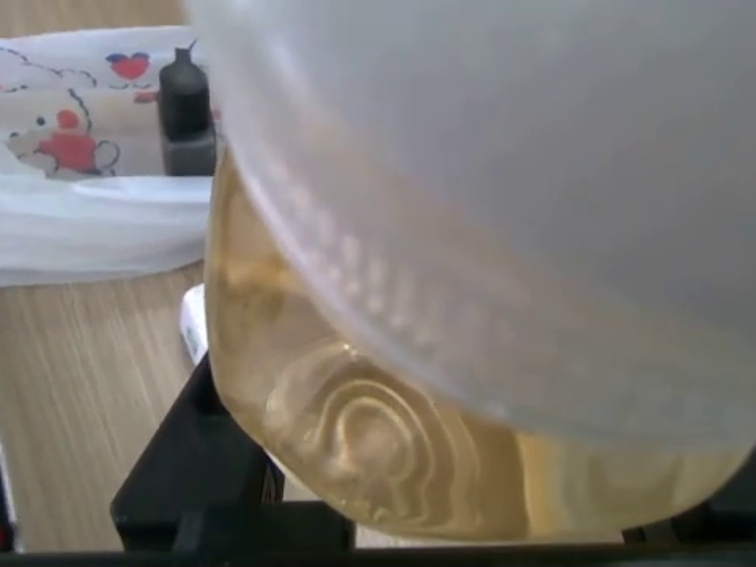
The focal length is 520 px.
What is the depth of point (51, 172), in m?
0.424
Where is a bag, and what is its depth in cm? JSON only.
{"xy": [30, 194], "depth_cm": 32.0}
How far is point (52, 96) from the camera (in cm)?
39.8
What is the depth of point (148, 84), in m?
0.416
